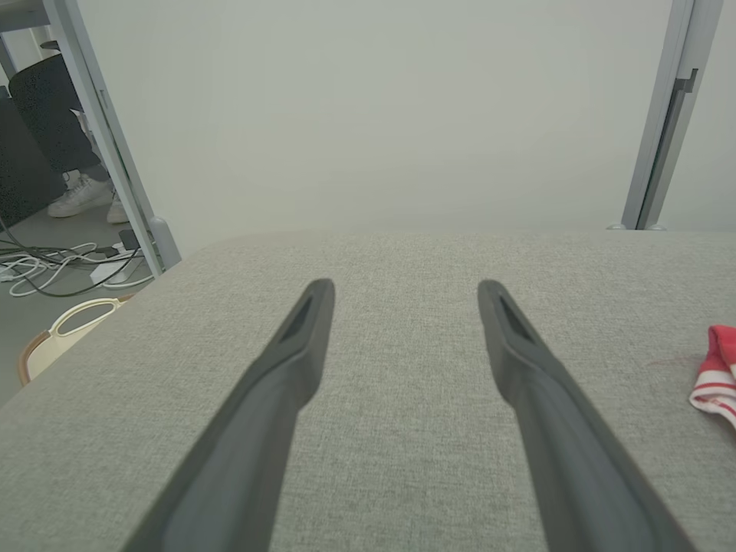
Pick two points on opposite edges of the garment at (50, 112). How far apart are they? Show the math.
Real span ≈ 40.6 cm
Opposite edges: (32, 65), (72, 169)
Span in the image = √((72 - 32)² + (169 - 65)²) = 111 px
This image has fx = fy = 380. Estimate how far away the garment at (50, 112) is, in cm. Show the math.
Distance from the camera = focal length · real span / span in the image = 380 · 40.6 / 111 = 139.0 cm
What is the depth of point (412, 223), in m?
0.77
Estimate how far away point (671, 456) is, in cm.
18.3
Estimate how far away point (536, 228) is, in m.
0.73
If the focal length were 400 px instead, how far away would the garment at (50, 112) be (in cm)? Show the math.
Distance from the camera = focal length · real span / span in the image = 400 · 40.6 / 111 = 146.3 cm
